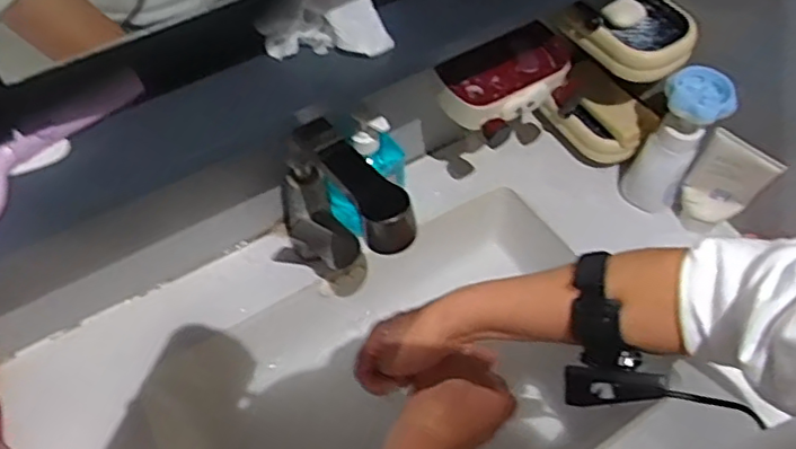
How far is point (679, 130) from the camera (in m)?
0.761
